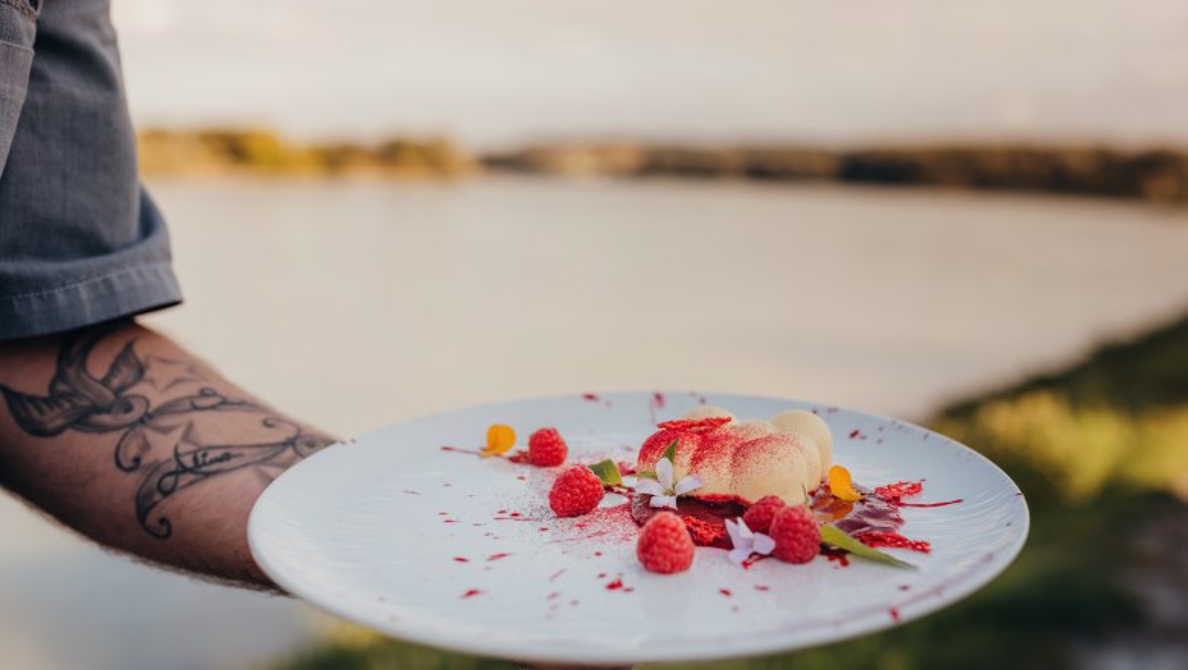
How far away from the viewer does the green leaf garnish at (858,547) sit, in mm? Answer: 499 mm from the camera.
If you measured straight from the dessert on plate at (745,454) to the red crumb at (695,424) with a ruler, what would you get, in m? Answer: My estimate is 0.030 m.
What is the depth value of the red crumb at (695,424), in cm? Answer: 59.4 cm, roughly.
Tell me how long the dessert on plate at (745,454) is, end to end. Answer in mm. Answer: Roughly 71 mm at its longest.
